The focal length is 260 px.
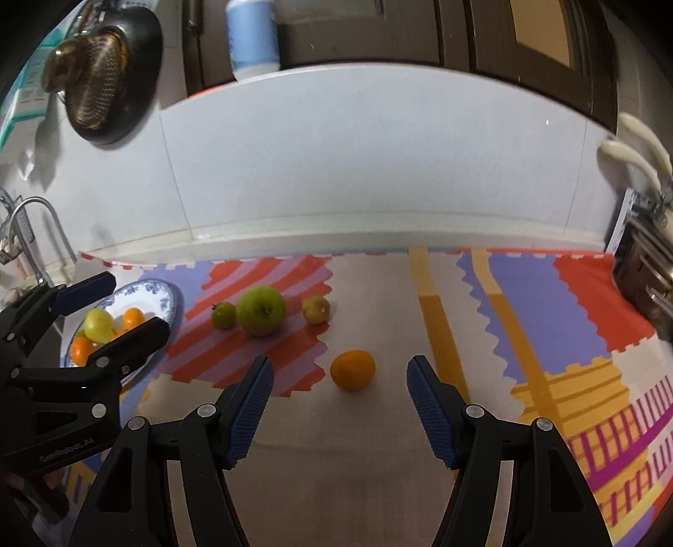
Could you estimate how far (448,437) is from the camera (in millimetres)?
66

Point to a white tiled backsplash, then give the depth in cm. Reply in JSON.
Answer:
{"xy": [358, 168], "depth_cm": 27.8}

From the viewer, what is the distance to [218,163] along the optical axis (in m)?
0.272

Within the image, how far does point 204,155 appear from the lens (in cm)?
26.4

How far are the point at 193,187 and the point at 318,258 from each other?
0.201 metres

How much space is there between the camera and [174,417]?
0.177 m

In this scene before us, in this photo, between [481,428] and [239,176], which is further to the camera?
[239,176]

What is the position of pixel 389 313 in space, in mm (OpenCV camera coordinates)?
(50, 25, 263)

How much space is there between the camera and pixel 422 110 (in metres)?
0.225

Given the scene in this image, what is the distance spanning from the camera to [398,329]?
247 mm

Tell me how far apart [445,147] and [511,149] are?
9.4cm

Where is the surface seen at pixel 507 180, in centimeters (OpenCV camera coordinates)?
(21.7, -14.2, 26.5)

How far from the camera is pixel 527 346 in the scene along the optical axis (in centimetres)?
21.0

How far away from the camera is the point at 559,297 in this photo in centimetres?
25.2

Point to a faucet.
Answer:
(35,200)

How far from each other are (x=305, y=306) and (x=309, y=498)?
0.567ft

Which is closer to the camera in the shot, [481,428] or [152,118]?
[481,428]

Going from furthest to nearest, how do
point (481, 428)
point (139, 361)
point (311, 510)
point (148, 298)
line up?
point (148, 298) > point (311, 510) > point (139, 361) > point (481, 428)

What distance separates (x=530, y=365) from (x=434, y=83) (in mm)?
308
